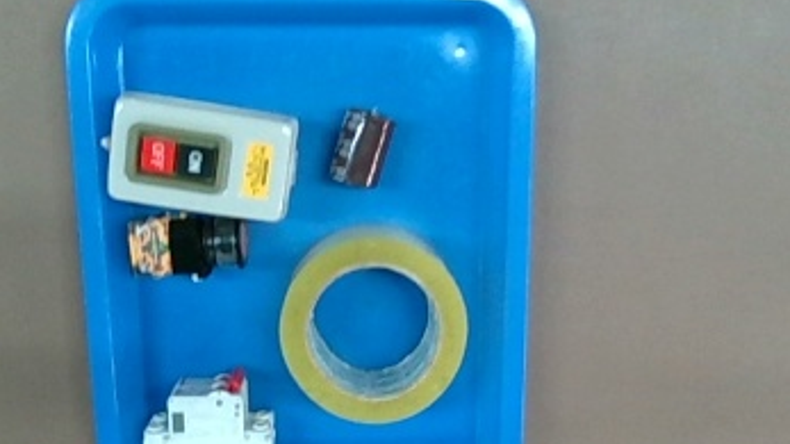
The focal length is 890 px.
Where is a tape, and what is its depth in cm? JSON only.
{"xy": [369, 395], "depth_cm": 52.9}
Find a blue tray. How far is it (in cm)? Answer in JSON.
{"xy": [435, 53], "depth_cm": 52.3}
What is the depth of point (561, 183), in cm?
54.6
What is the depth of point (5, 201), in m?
0.53
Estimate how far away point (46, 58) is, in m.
0.51
